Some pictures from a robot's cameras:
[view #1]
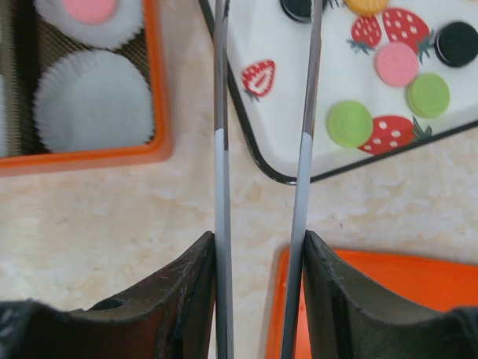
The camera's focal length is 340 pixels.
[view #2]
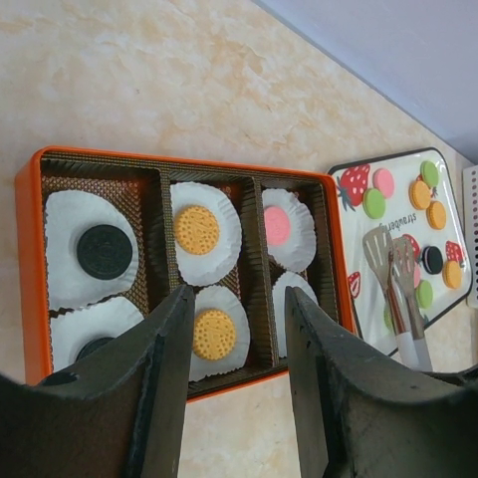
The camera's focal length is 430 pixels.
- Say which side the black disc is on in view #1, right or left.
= right
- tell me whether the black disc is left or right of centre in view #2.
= left
